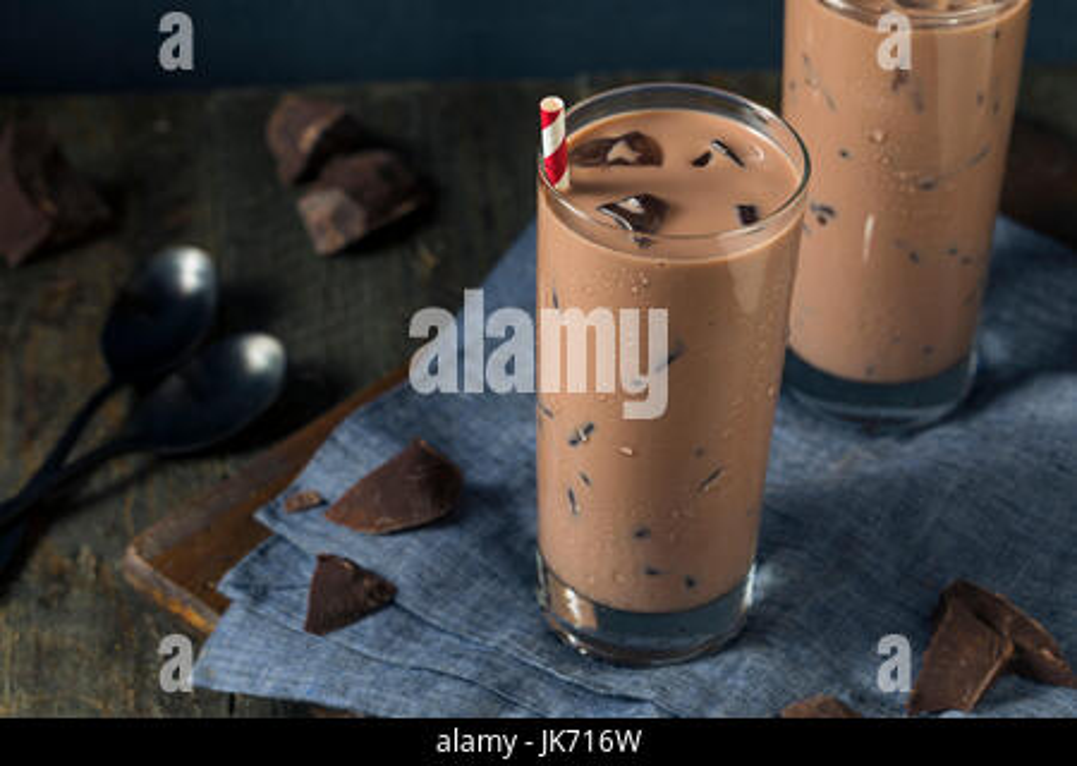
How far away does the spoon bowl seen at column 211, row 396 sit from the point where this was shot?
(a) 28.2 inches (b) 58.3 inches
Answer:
a
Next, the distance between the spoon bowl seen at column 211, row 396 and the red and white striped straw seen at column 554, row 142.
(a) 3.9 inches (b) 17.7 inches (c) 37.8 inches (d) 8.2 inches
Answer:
d
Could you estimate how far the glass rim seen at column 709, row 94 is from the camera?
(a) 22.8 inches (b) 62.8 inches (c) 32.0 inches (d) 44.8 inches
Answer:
a
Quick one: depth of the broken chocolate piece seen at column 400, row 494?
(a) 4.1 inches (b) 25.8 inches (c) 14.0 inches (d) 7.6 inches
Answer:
b
